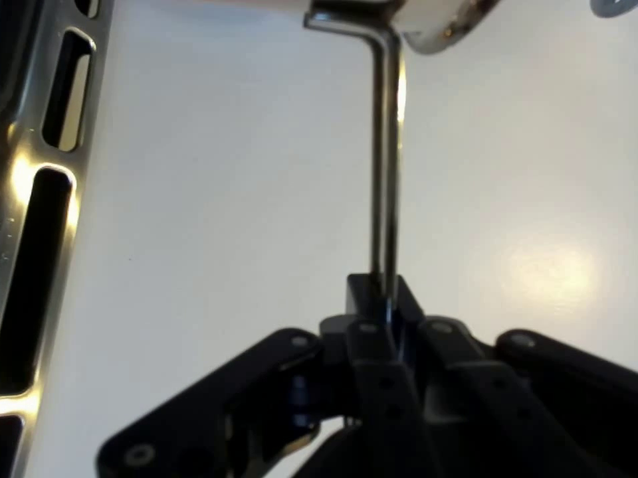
Taking depth into account, what's the distance between the point at (130, 418) and the point at (365, 111) (centimetres)? No need to be exact. Write numbers in words. Twenty-nine centimetres.
distance camera the handle rods at (387, 153)
Report lengths in centimetres. No need to be exact. Write numbers in words. Fourteen centimetres.
Give me the range from the camera to the point at (485, 151). Report lengths in centimetres. No need to be exact. Write numbers in words. Forty-one centimetres.
Pick the nearer of the point at (463, 143) and the point at (130, 418). The point at (130, 418).
Depth of the point at (365, 111) from the viewer (centimetres)? No need to be exact. Write numbers in words. Thirty-nine centimetres.
